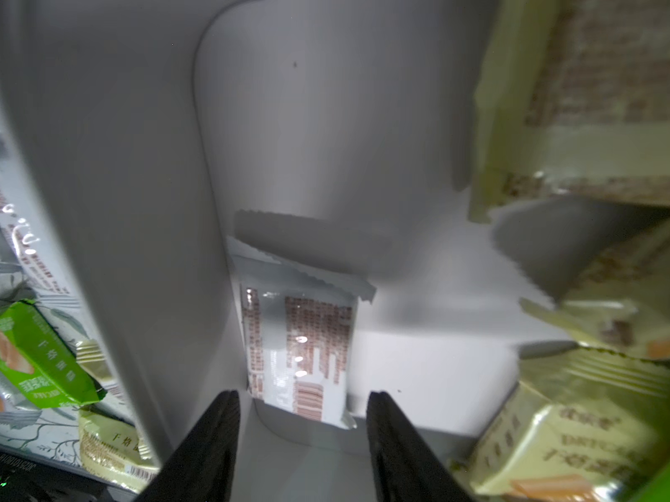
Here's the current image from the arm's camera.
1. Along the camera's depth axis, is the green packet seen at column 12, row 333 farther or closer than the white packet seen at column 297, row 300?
farther
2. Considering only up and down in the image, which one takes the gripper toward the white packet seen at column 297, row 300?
up
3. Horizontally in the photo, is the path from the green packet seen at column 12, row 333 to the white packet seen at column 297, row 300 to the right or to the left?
right
